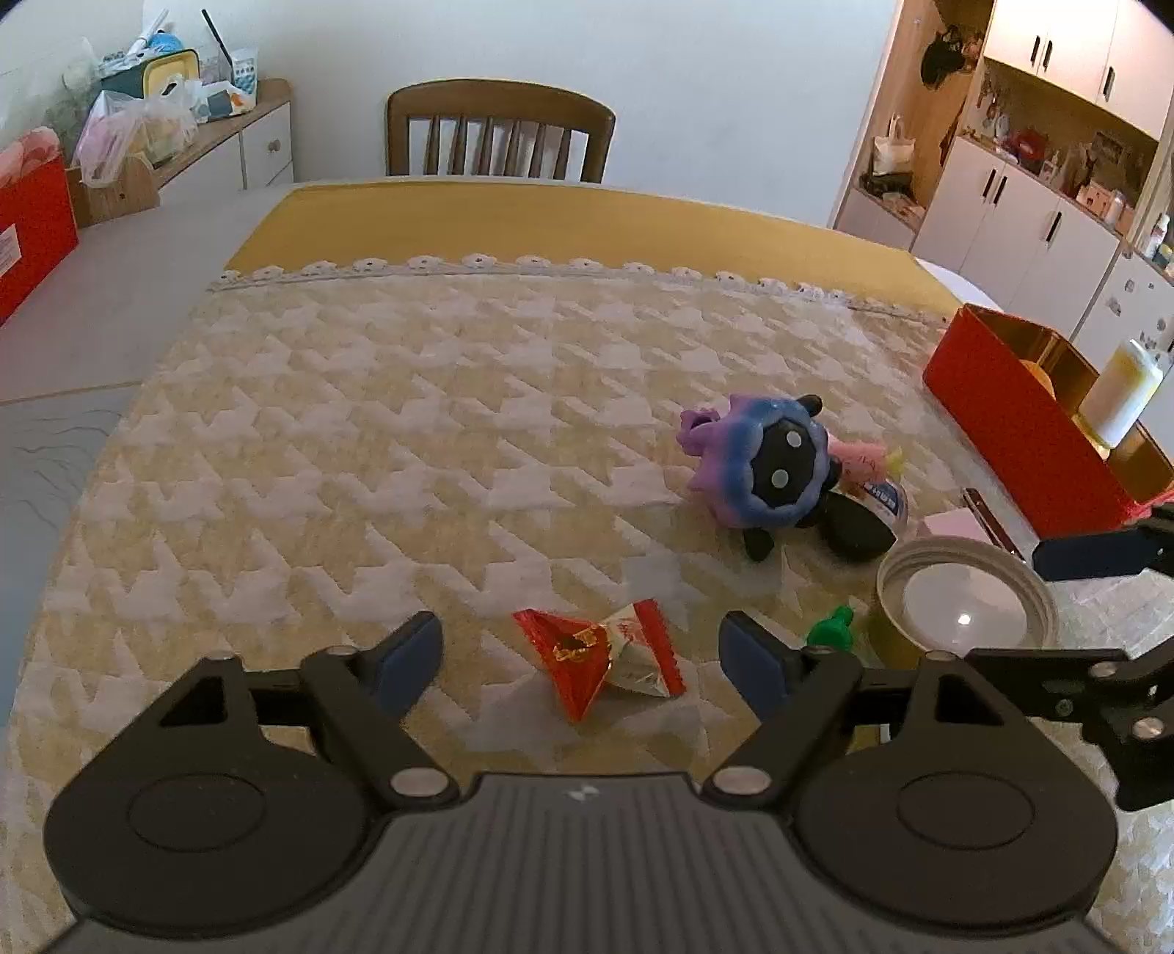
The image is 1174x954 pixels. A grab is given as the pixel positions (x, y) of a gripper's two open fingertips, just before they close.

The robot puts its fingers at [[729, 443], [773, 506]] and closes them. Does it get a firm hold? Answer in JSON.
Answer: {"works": false, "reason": "too_narrow"}

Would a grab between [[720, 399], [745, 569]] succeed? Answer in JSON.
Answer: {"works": true}

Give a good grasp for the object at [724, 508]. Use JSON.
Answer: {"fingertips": [[697, 403], [810, 559]]}

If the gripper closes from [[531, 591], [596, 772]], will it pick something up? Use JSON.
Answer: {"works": true}

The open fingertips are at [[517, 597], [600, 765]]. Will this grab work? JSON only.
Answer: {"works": true}

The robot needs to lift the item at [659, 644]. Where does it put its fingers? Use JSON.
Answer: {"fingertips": [[476, 691], [690, 628]]}

